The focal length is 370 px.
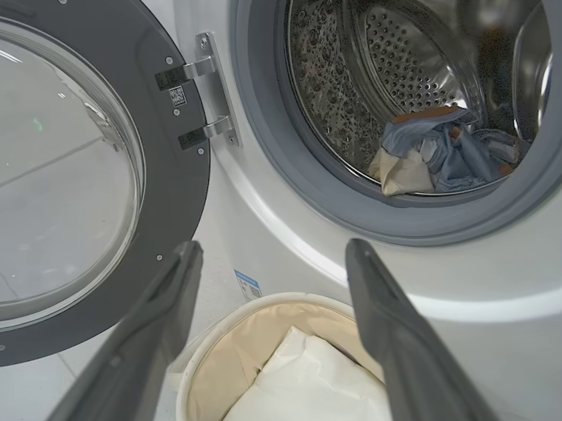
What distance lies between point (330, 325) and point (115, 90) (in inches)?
15.56

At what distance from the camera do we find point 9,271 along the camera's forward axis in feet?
1.31

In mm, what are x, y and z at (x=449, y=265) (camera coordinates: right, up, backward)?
(168, -56, -371)

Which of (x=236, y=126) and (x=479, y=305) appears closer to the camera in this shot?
(x=479, y=305)

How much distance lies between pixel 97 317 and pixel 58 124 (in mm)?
256

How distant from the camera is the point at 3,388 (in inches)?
28.64

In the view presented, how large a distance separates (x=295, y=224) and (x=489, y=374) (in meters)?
0.28

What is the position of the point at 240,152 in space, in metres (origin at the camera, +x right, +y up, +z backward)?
(-0.058, 0.081, -0.509)

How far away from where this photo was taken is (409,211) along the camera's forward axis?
424 millimetres

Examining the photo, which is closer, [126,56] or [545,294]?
[545,294]

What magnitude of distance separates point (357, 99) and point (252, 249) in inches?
14.44

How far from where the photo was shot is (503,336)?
0.34 meters

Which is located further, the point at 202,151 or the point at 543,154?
the point at 202,151

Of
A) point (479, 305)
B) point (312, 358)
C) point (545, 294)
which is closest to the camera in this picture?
point (545, 294)

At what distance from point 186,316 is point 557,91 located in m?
0.27

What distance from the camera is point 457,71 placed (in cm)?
61.5

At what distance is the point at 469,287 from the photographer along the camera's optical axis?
14.30 inches

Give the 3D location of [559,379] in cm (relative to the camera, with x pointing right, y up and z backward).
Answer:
(24.8, -15.1, -32.7)

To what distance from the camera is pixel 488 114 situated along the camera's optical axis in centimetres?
61.8

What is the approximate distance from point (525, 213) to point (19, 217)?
1.588 feet

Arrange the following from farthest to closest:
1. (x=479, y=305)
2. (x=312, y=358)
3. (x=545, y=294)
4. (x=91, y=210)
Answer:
(x=312, y=358) > (x=91, y=210) > (x=479, y=305) > (x=545, y=294)

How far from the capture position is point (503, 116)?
60.7 centimetres

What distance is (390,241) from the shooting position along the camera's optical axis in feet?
1.33
